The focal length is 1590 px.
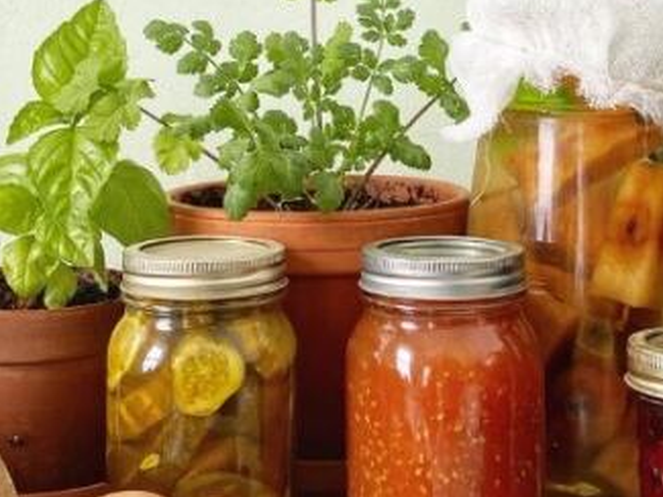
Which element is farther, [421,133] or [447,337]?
[421,133]

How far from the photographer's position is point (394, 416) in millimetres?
965

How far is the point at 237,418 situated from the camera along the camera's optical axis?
102 centimetres

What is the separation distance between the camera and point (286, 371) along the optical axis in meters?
1.04

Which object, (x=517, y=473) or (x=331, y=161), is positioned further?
(x=331, y=161)

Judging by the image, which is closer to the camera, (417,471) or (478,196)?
(417,471)

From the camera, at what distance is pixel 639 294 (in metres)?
1.05

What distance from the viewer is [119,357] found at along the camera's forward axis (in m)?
1.02

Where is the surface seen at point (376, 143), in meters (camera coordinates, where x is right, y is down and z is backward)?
(0.03, -0.08, -1.14)

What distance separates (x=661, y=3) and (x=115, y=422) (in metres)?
0.46

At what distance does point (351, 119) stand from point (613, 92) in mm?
201

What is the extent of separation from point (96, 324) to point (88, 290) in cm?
5

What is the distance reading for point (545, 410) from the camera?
106 cm

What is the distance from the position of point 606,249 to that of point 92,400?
0.36 meters

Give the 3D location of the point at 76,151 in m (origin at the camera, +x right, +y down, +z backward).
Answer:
(-0.16, -0.06, -1.03)

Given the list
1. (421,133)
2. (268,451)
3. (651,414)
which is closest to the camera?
(651,414)

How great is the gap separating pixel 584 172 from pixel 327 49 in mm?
204

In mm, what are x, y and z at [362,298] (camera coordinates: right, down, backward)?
(21, 34, -1085)

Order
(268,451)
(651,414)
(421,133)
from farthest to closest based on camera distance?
(421,133), (268,451), (651,414)

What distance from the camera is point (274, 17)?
1.37m

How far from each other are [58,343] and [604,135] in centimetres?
39

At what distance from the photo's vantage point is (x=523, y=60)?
1067mm

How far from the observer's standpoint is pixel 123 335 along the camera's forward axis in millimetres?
1023
